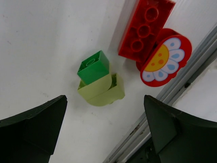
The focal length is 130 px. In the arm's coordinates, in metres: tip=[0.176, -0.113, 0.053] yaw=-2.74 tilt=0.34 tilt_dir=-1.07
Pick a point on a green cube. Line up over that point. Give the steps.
Green cube: pixel (93, 67)
Spot straight below the gripper: (105, 90)
Error right in the image ≈ -0.011 m
Error up in the image ≈ 0.032 m
Image right, in the arm's axes = (cos(yaw), sin(yaw)) = (cos(-2.74), sin(-2.74)) = (-0.920, -0.391)
Image up, in the arm's axes = (-sin(yaw), cos(yaw)) = (0.391, -0.920)
Move = error right · image right + error up · image up = -0.011 · (-0.920, -0.391) + 0.032 · (0.391, -0.920) = (0.023, -0.025) m
New position = tip + move = (0.176, -0.113) + (0.023, -0.025) = (0.199, -0.138) m
Length of the move = √(0.023² + (-0.025)²) = 0.034 m
Lined up before the move (within 0.02 m)? 0.034 ≥ 0.02, so no
